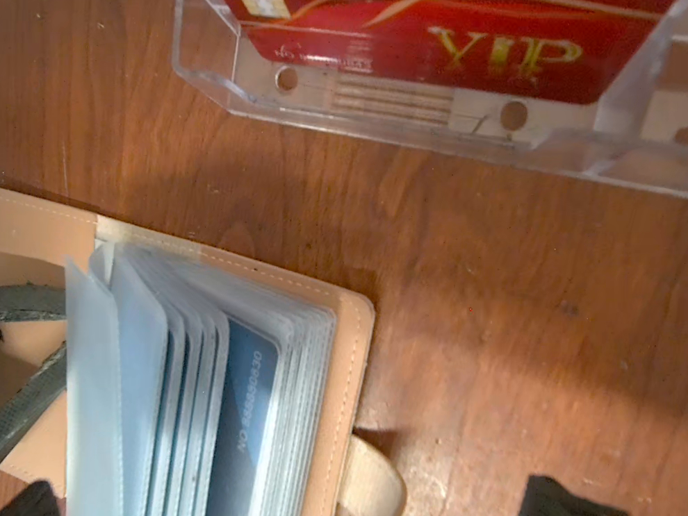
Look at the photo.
If this image had been mistakenly mirrored left-to-right, on which side of the red card near column 500, row 3 would the blue credit card near column 249, row 365 appear, left or right?
A) right B) left
A
Suppose the blue credit card near column 249, row 365 gets carried past the red card near column 500, row 3 to its far side. Would it go right or left across the image?
A) left B) right
B
If the blue credit card near column 249, row 365 and the red card near column 500, row 3 were towed in a line straight toward the camera, would the blue credit card near column 249, row 365 be in front?
A) yes B) no
B
